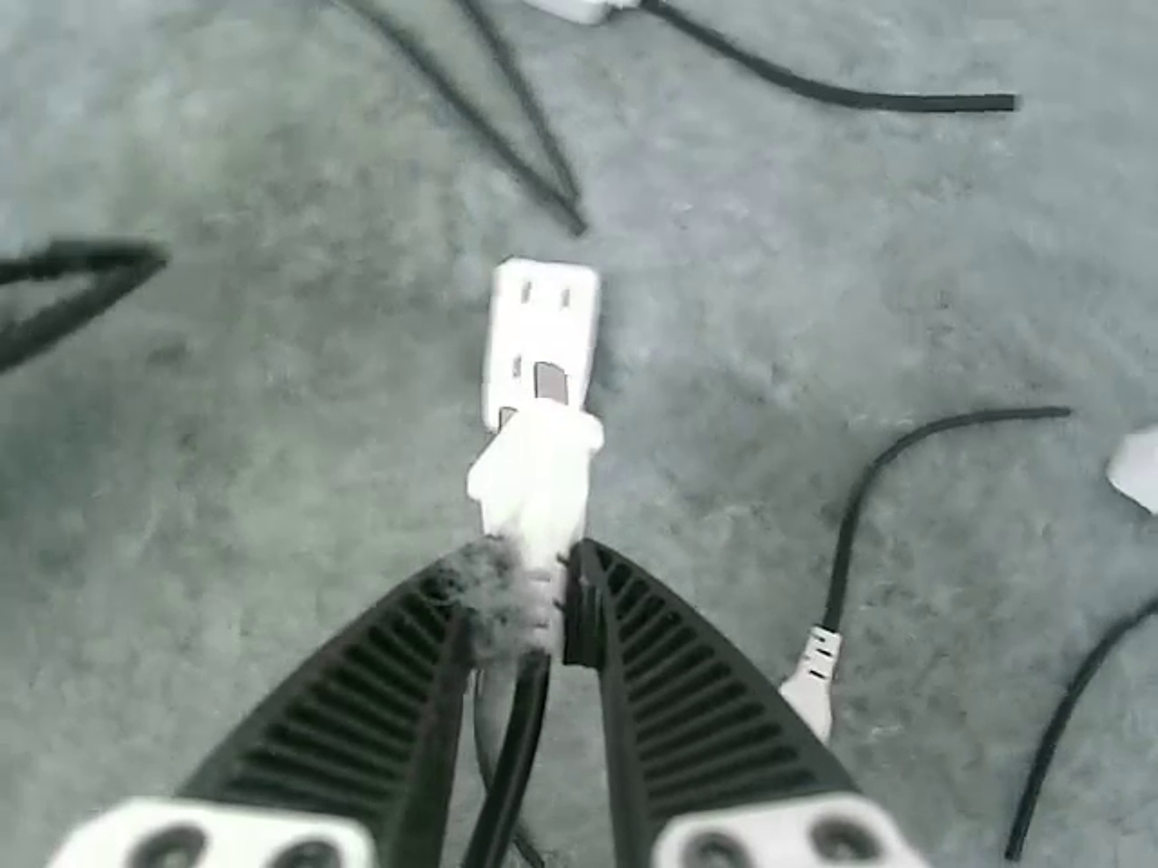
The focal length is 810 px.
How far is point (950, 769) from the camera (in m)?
0.270
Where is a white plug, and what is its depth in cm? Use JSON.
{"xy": [540, 471], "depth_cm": 13.7}
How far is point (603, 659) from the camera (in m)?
0.111
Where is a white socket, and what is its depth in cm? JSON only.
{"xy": [543, 335], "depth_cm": 24.0}
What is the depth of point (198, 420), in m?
0.244
